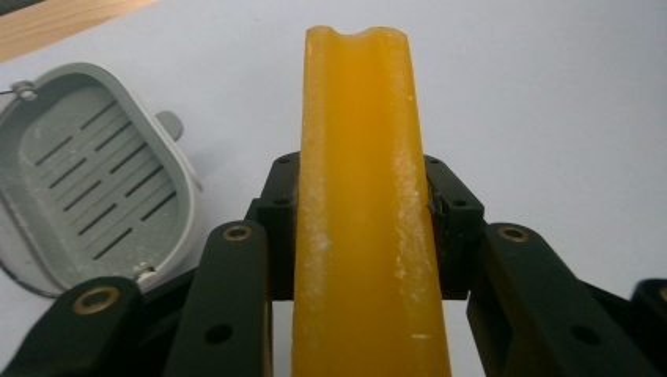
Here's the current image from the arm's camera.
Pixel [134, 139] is 4 centimetres above the tabletop.
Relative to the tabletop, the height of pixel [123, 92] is 5 centimetres.
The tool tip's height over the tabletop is 12 centimetres.
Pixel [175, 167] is 5 centimetres above the tabletop.
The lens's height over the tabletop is 22 centimetres.
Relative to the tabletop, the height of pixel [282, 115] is 0 centimetres.
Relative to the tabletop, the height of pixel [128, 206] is 3 centimetres.
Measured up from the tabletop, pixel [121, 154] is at 4 centimetres.
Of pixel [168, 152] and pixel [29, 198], pixel [168, 152] is higher.
